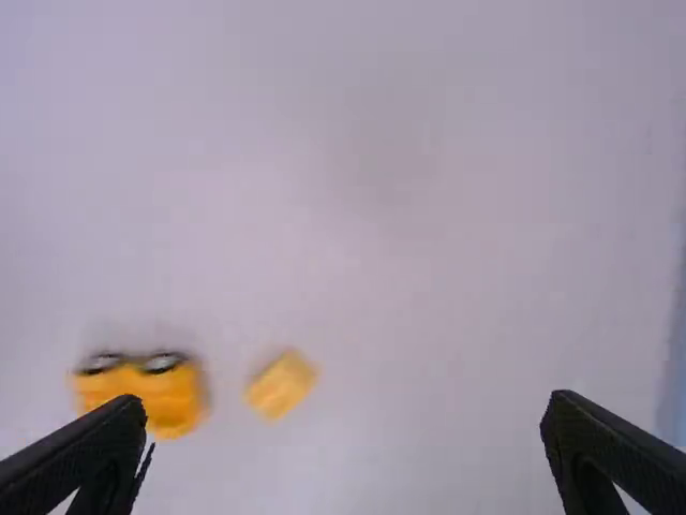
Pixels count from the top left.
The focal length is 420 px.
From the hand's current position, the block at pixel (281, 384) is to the left.
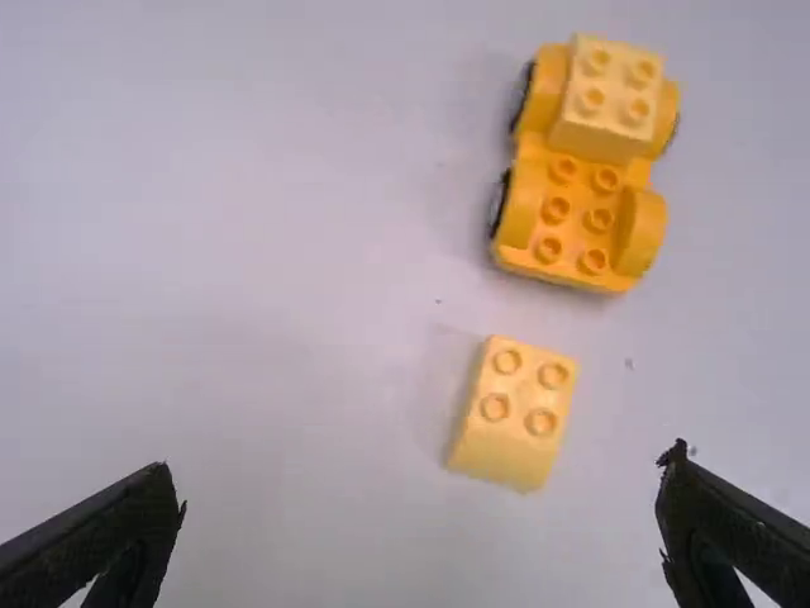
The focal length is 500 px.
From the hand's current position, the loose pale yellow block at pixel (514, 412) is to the right.
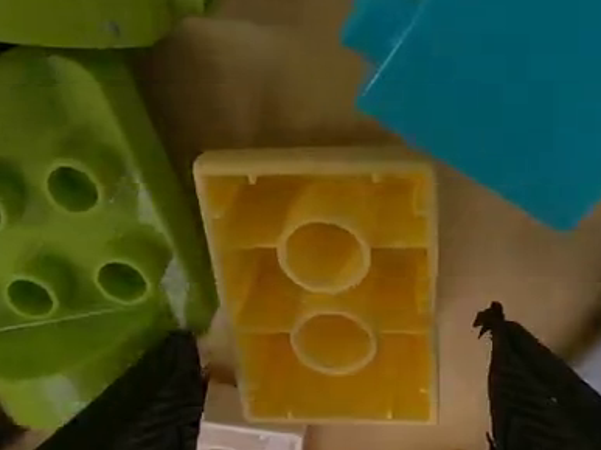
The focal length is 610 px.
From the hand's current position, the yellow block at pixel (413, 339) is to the right.
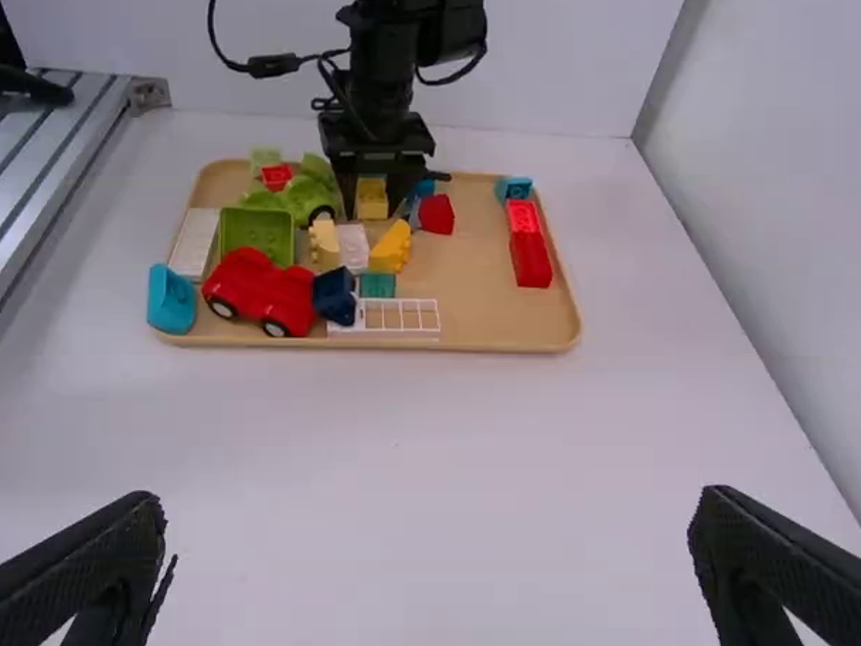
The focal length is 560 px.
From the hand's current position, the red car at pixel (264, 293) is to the left.
